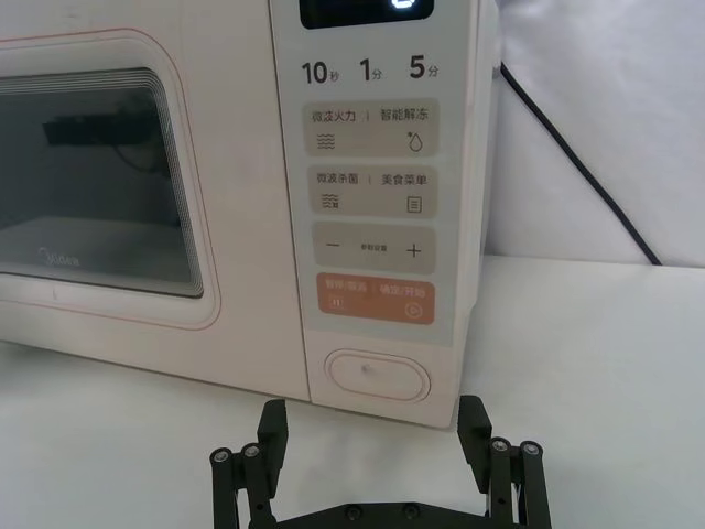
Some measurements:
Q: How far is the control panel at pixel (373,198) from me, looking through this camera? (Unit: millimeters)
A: 187
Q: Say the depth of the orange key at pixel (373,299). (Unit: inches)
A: 8.1
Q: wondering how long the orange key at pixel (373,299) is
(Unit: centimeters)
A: 5.7
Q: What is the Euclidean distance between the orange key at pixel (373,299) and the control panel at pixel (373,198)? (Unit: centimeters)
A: 4.9
